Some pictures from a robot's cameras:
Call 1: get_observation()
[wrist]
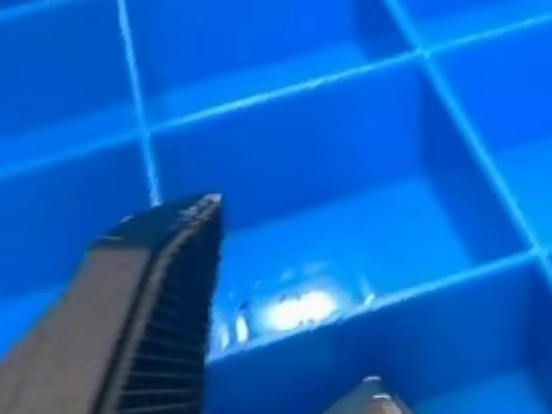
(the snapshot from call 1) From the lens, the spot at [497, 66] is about 161 mm away.
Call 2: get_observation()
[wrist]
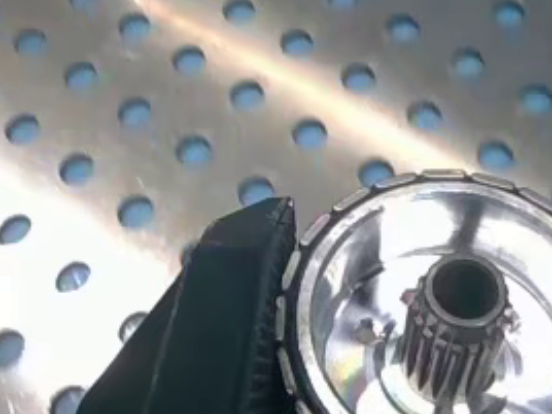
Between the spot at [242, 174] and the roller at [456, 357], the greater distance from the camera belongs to the spot at [242, 174].
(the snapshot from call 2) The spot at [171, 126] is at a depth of 165 mm.
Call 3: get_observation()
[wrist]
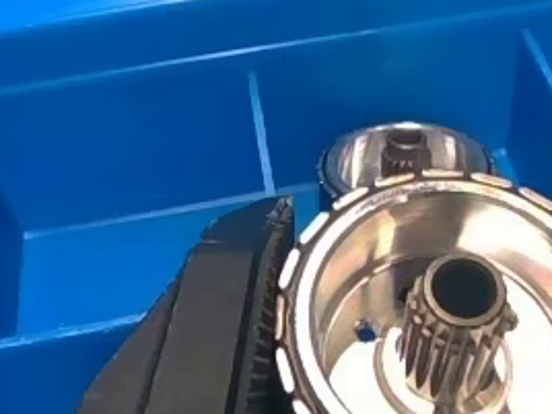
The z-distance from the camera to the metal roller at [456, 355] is 79 mm.
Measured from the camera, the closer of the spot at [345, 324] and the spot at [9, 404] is the spot at [345, 324].
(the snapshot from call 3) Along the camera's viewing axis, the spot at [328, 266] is 88 mm out.
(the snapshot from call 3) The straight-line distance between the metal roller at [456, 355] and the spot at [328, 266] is 17 mm.
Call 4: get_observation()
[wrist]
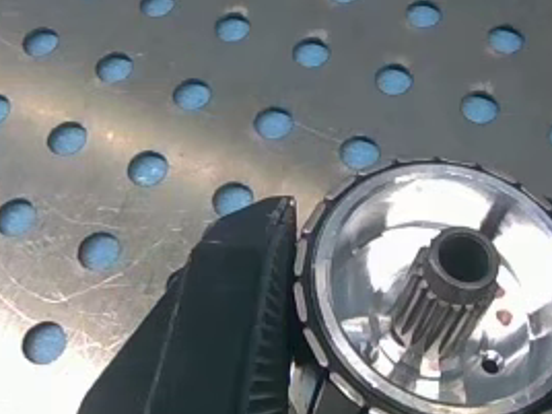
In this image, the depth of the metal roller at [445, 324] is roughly 85 mm.
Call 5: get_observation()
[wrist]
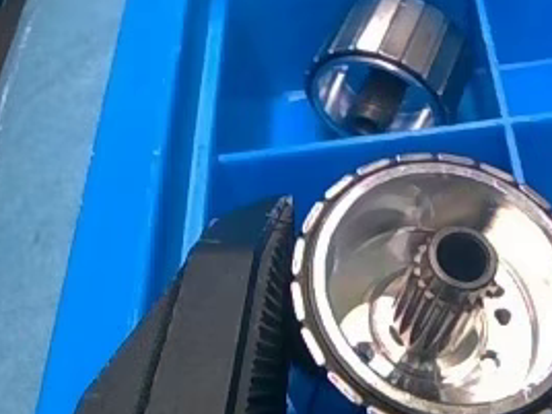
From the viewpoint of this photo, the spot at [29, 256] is 203 mm away.
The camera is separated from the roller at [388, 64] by 166 mm.
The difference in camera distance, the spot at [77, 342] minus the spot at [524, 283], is 30 mm.
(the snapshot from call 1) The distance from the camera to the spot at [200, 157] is 158 mm.
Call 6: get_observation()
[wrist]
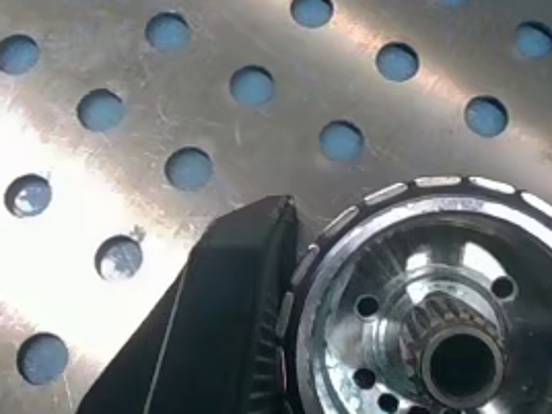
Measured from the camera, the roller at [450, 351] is 80 mm away.
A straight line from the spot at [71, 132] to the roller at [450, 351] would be 67 mm long.
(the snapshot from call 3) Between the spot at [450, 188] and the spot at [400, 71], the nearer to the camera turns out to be the spot at [450, 188].
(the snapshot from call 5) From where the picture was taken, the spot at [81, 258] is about 128 mm away.
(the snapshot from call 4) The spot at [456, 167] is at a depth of 97 mm.
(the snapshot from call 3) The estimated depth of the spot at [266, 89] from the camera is 159 mm.
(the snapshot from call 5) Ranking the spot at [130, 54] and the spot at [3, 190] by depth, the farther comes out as the spot at [3, 190].
